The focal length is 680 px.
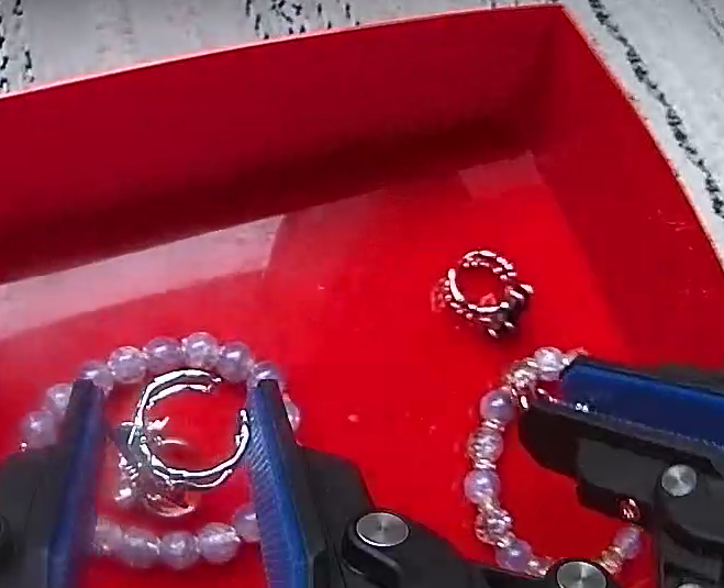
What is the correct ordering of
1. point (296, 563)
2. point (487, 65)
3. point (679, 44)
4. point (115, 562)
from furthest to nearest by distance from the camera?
point (679, 44)
point (487, 65)
point (115, 562)
point (296, 563)

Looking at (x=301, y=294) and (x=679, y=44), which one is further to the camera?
(x=679, y=44)

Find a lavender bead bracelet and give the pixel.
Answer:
[167, 355]

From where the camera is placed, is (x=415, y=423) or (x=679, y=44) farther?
(x=679, y=44)

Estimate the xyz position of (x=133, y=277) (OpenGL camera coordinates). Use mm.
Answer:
(-63, 4, -178)

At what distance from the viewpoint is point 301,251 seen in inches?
7.69

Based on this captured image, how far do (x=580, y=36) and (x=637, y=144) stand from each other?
0.037 metres

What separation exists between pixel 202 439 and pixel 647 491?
0.355ft

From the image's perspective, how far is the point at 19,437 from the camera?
0.502 ft

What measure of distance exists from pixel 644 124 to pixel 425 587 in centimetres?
15.4

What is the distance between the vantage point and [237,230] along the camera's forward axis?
0.192 meters

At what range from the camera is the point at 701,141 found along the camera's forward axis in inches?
10.72

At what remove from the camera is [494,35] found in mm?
193

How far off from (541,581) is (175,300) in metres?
0.129

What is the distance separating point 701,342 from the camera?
185 mm

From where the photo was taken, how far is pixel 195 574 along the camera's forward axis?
0.508 feet

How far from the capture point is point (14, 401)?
15.6cm

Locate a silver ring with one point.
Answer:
(180, 437)

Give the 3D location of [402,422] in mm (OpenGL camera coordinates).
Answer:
(12, -35, -185)

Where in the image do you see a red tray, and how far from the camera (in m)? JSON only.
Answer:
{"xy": [222, 119], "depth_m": 0.170}
